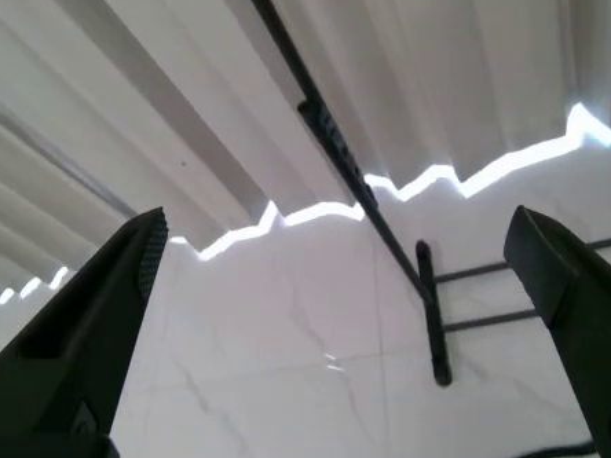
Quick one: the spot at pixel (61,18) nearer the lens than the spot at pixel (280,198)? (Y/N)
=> Y
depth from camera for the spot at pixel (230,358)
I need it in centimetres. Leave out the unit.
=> 131.7
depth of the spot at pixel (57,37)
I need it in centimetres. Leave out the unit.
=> 101.1
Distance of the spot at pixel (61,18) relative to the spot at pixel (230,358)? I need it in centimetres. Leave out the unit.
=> 95.9
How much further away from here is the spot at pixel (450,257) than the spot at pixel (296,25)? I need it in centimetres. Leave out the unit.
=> 18.7
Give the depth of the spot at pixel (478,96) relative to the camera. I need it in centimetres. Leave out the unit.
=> 114.6
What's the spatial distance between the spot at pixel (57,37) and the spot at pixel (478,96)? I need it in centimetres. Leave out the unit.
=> 101.3
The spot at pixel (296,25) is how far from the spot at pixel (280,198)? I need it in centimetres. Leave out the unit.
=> 56.9
